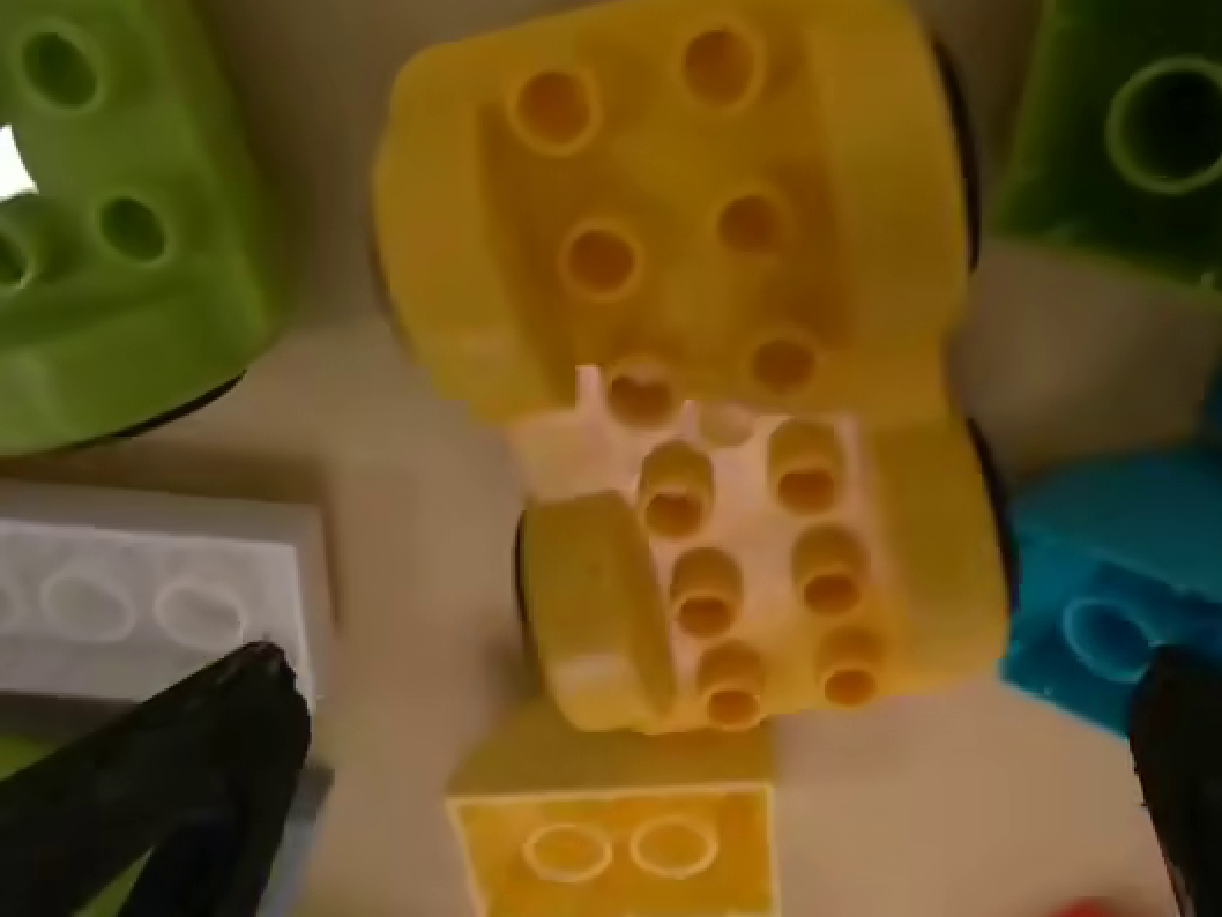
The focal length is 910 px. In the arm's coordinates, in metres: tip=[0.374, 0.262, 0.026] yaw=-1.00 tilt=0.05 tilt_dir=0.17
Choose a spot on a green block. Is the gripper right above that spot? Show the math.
Green block: pixel (1197, 91)
Going straight down, the gripper lands at: (707, 586)
Offset right in the image ≈ 0.053 m
Offset up in the image ≈ 0.059 m
Image right, in the arm's axes = (cos(yaw), sin(yaw)) = (cos(-1.00), sin(-1.00)) = (0.540, -0.841)
Image up, in the arm's axes = (-sin(yaw), cos(yaw)) = (0.841, 0.540)
Move = offset right × image right + offset up × image up = 0.053 × (0.540, -0.841) + 0.059 × (0.841, 0.540) = (0.078, -0.013) m
Goal = tip + move = (0.374, 0.262) + (0.078, -0.013) = (0.452, 0.249) m
Distance to move = √(0.078² + (-0.013)²) = 0.079 m
Lined up (within 0.02 m)? 0.079 ≥ 0.02, so no
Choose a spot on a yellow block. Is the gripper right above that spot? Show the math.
Yellow block: pixel (576, 823)
Going straight down, the gripper lands at: (707, 586)
Offset right in the image ≈ -0.019 m
Offset up in the image ≈ -0.047 m
Image right, in the arm's axes = (cos(yaw), sin(yaw)) = (cos(-1.00), sin(-1.00)) = (0.540, -0.841)
Image up, in the arm's axes = (-sin(yaw), cos(yaw)) = (0.841, 0.540)
Move = offset right × image right + offset up × image up = -0.019 × (0.540, -0.841) + (-0.047) × (0.841, 0.540) = (-0.050, -0.009) m
Goal = tip + move = (0.374, 0.262) + (-0.050, -0.009) = (0.324, 0.253) m
Distance to move = √((-0.050)² + (-0.009)²) = 0.051 m
Lined up (within 0.02 m)? 0.051 ≥ 0.02, so no
